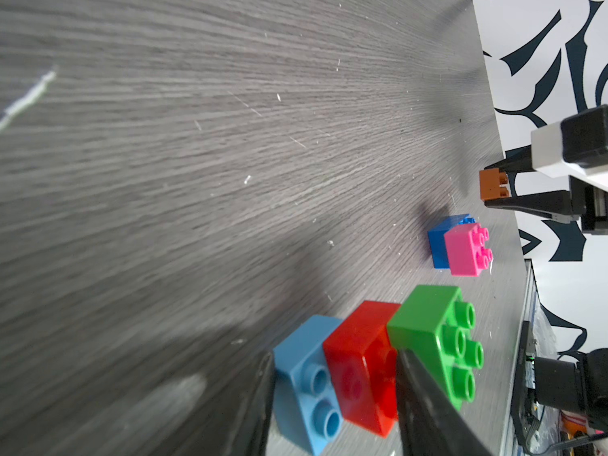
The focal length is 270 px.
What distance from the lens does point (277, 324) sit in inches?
4.29

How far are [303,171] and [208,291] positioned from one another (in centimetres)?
6.3

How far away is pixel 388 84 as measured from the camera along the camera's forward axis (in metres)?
0.20

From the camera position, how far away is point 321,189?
0.13 metres

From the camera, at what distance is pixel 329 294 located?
0.13 meters

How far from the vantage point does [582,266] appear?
1.722 ft

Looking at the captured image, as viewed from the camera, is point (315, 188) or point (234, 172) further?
point (315, 188)

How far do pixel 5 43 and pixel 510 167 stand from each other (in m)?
0.34

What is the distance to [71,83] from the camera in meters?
0.07

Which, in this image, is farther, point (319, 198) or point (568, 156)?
point (568, 156)

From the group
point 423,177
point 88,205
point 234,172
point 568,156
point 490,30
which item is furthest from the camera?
point 490,30

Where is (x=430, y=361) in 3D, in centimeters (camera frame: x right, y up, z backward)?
(4.1, -4.0, -8.6)

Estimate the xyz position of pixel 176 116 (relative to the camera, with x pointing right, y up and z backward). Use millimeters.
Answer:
(-40, 33, -89)

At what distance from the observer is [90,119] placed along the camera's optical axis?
0.07m

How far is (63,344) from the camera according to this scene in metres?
0.07

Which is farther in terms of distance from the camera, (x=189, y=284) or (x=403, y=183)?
(x=403, y=183)

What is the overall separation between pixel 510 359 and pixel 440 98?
354 mm

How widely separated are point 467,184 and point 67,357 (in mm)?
379

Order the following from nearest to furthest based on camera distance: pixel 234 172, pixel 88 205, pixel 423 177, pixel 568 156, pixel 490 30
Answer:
pixel 88 205, pixel 234 172, pixel 568 156, pixel 423 177, pixel 490 30

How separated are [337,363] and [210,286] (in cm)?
4.8

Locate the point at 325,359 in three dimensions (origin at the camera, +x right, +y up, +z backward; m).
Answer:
(0.008, -0.042, -0.095)

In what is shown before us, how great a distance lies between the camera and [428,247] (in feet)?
0.71

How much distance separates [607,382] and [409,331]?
1.432ft
